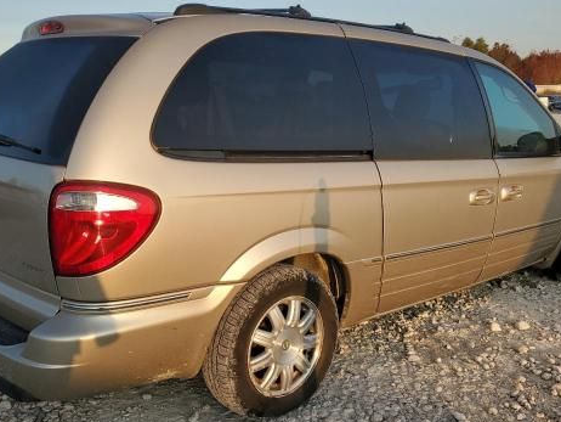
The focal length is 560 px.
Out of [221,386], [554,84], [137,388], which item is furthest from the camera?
[554,84]

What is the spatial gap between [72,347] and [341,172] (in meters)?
1.43

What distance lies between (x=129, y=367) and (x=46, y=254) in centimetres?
54

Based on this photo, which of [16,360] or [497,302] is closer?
[16,360]

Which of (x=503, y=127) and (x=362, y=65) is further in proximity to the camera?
(x=503, y=127)

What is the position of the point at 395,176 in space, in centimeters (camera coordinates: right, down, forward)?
(59, -17, 293)

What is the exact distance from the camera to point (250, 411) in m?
2.57

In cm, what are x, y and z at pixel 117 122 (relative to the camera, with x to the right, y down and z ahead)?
(-60, -32, 205)

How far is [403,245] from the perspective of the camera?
3.05m

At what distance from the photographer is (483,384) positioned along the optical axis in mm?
3036

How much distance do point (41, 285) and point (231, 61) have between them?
1.20 meters

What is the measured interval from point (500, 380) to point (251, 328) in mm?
1550

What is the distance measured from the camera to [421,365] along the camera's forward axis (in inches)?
127

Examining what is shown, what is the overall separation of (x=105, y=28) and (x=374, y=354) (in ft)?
7.53

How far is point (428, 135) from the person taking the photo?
126 inches

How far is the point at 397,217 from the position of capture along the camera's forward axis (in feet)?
9.70

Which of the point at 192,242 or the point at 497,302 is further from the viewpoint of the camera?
the point at 497,302

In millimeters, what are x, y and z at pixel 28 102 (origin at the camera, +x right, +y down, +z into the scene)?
(-1066, -456, 2375)

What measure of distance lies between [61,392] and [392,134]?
202 cm

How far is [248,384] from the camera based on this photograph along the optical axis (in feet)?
8.22

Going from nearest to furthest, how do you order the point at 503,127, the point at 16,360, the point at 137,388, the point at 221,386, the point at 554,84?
the point at 16,360
the point at 221,386
the point at 137,388
the point at 503,127
the point at 554,84

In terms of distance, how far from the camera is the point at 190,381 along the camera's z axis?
3026 millimetres

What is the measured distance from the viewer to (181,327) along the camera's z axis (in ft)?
7.28
